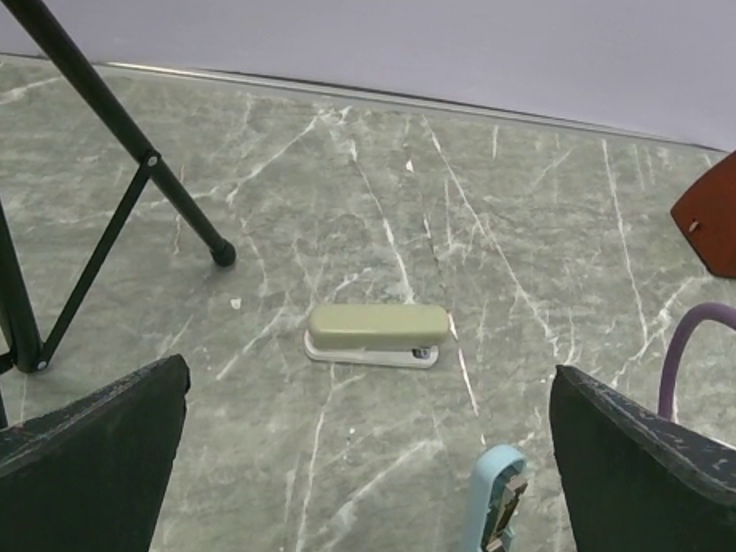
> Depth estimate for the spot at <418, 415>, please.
46.6 centimetres
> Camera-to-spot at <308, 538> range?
39.1 centimetres
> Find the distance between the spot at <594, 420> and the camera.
11.4 centimetres
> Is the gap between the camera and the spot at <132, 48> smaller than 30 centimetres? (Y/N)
N
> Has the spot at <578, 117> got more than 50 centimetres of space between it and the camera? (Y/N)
Y
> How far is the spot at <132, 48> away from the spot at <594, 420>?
65.9 centimetres
